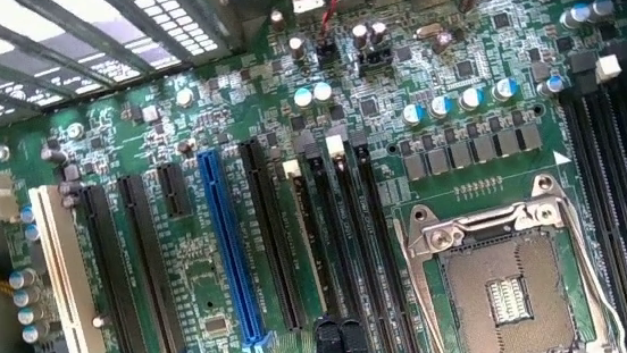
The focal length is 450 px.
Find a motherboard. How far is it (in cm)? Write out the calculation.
Position in the image: (378, 174)
Opposite edges: (20, 206), (593, 186)
Apparent span = sqrt((593 - 20)**2 + (206 - 186)**2) = 573 px
Actual span ~ 27.0 cm
Depth = focal length * actual span / apparent span = 450 * 27.0 / 573 = 21.2 cm
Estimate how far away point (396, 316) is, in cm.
20.2
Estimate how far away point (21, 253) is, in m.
0.225
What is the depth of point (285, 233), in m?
0.209
